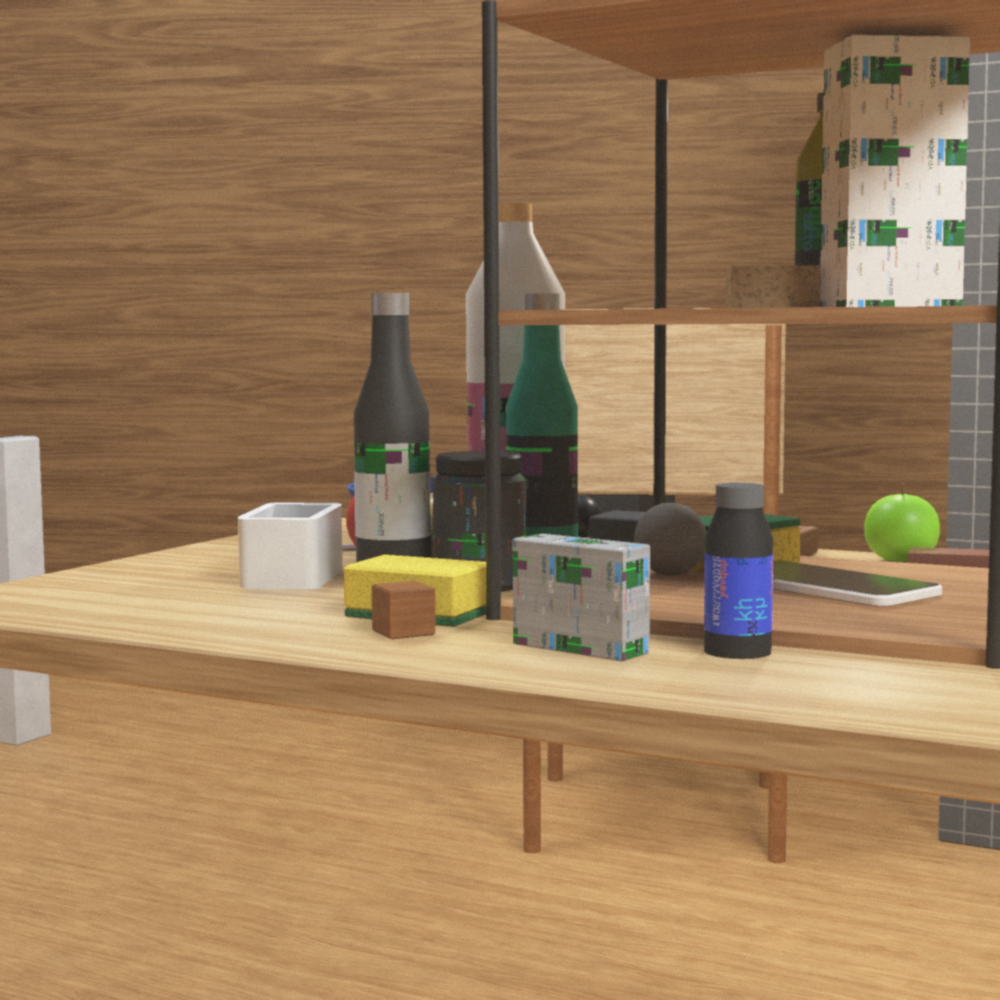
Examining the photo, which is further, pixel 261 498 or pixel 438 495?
pixel 261 498

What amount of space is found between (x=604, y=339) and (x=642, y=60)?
148.4cm

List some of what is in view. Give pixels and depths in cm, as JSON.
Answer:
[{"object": "ball", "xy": [672, 538], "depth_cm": 117.0}, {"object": "bottle", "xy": [391, 442], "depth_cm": 118.6}]

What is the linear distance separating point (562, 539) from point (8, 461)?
222.9 centimetres

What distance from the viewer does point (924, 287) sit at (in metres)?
1.087

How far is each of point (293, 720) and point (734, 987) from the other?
1.496 metres

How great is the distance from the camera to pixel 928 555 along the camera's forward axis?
1255 mm

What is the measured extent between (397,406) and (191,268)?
9.598ft

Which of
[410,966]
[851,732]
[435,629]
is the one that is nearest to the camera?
[851,732]

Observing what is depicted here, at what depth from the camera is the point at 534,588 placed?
98.1 centimetres

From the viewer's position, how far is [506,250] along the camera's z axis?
52.60 inches

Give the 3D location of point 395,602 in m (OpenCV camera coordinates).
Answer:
(-0.069, 0.068, 1.012)

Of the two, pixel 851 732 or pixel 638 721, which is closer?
pixel 851 732

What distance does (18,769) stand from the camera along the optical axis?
287.7 centimetres

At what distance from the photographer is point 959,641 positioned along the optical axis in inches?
37.36

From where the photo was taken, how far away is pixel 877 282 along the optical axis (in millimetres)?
1083

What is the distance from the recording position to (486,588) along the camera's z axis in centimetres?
107.8

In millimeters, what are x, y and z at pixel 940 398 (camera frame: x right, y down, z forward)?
(1080, -249, 3761)
